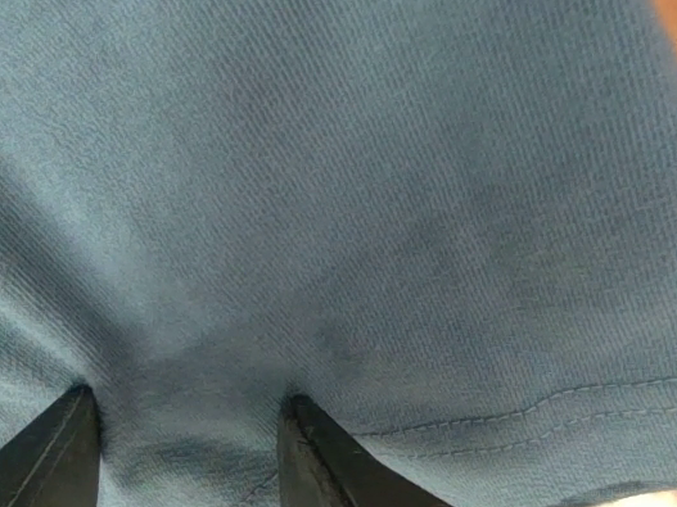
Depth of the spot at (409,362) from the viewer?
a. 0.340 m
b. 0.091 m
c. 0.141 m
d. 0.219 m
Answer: c
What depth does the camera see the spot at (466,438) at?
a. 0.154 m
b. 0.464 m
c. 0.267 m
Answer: a
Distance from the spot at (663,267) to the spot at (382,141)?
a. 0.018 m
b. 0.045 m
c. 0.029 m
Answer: b
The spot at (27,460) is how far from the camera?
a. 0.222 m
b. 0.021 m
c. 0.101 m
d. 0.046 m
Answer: c
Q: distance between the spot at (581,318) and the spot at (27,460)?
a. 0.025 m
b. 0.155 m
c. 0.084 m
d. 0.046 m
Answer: c
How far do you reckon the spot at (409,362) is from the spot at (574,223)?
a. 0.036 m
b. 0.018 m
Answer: a
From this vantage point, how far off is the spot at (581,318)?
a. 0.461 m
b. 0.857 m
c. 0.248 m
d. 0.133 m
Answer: d
